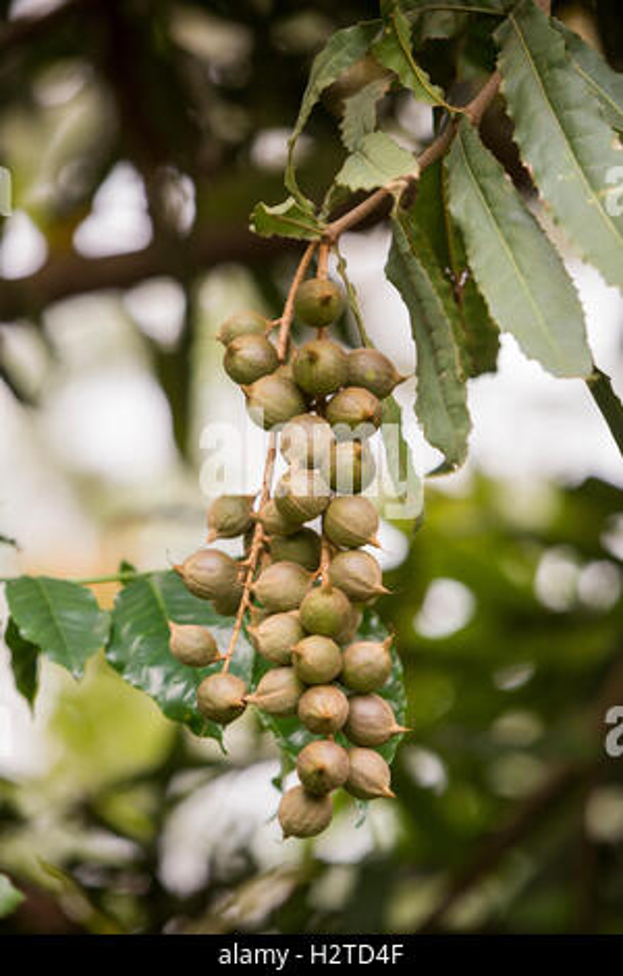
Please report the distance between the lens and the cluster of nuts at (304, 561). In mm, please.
944

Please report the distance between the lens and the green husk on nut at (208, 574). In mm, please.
949

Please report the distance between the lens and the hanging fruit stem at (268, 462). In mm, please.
946

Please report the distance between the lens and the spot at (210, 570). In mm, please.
949

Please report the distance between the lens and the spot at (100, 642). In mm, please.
1116

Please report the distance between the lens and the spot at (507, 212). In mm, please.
969

